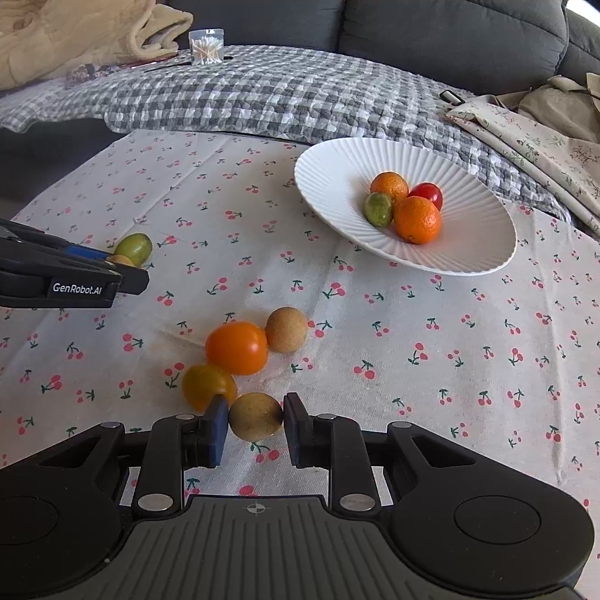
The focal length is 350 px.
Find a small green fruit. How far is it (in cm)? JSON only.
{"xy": [378, 209], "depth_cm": 27.5}
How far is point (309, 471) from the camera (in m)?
0.173
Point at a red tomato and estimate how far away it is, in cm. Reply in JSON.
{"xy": [429, 194], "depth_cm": 27.7}
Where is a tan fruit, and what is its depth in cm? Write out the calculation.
Location: (287, 330)
Endpoints: (286, 307), (286, 353)
Apparent size = 353 - 307 = 46 px
True size: about 2.9 cm
Depth = focal length * true size / apparent size = 350 * 2.9 / 46 = 22.1 cm
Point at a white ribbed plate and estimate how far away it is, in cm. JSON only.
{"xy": [349, 157], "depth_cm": 32.4}
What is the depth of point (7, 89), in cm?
77.3
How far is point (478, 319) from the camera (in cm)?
23.3
